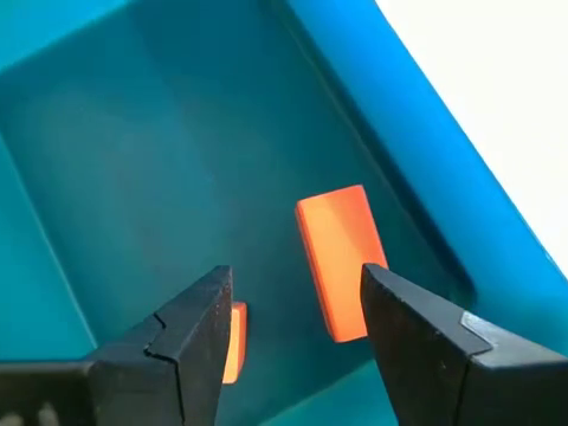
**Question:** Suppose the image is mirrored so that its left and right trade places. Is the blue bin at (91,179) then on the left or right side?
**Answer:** Right

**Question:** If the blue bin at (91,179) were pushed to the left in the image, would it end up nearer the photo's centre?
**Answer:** No

